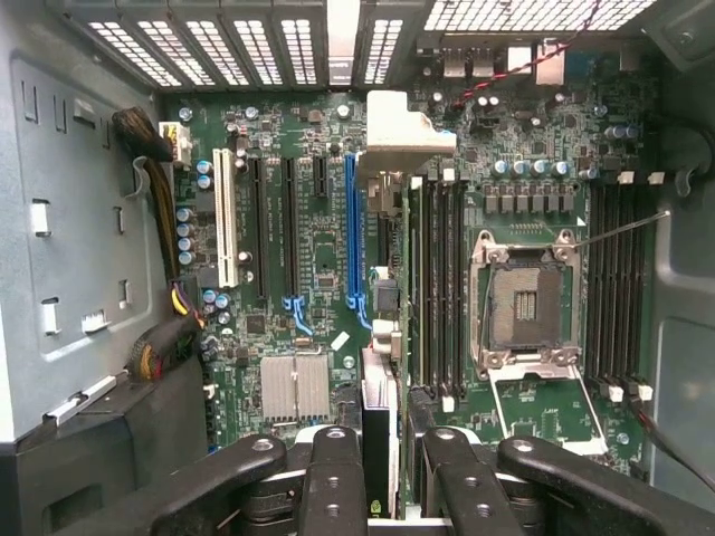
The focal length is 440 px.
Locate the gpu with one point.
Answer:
(379, 414)

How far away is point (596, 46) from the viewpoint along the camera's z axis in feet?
0.875

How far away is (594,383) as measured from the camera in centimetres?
29.7

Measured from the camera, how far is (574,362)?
302 mm

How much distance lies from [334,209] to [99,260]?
13.9cm

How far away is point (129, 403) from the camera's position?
190 mm

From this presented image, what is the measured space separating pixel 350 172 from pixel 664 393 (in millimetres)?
260

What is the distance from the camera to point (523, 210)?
0.291 m

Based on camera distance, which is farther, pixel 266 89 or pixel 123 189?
pixel 266 89

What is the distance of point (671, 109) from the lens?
0.283m

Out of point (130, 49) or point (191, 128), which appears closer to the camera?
point (130, 49)

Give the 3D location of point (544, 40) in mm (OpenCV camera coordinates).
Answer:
(110, -136, 254)

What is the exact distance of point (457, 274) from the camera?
0.960 ft

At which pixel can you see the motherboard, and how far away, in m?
(325,257), 0.291 m

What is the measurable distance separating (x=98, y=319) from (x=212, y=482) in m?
0.150

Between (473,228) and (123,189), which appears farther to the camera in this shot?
(473,228)

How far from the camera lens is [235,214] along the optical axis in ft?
0.928

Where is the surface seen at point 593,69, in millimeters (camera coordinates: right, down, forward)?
(155, -133, 284)

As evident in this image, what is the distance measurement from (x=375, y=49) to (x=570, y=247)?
18.0 centimetres
